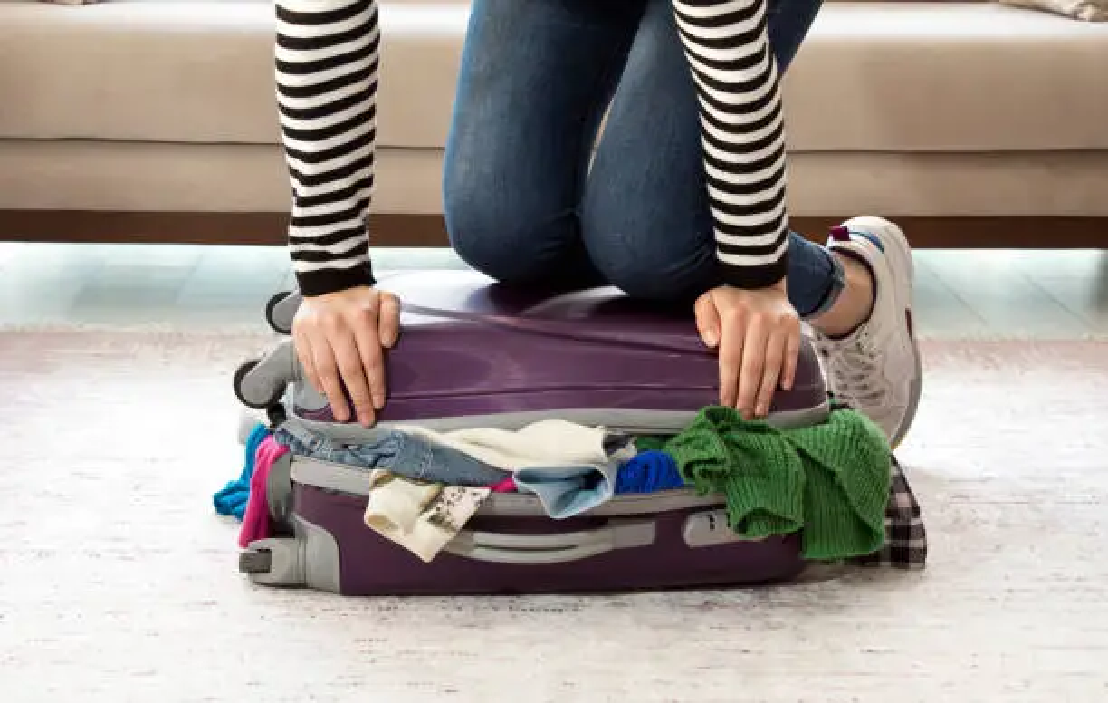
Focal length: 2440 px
1. Is the gap between the camera and the suitcase lid smaller than 5.3 m?
yes
2. Work out how far the striped cuff at (335, 279) is from the camera's viewpoint. No need to be exact.
2.4 m
3. How far away from the viewer does the blue folded clothing at (649, 473) sit? No need to be exact.
2.4 m
4. Which of the overstuffed suitcase at (507, 392) and pixel (62, 345) is at the greater distance from the camera?
pixel (62, 345)
